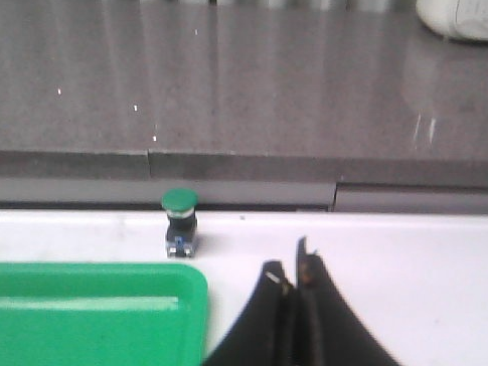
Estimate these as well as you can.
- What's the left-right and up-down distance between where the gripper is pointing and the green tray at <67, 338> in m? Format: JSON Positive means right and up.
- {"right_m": -0.205, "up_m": -0.244}
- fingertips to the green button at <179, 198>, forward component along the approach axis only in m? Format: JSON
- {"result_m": 0.382}
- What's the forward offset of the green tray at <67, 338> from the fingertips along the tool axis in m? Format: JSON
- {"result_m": 0.275}
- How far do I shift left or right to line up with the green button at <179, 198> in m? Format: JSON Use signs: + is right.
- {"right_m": -0.118}
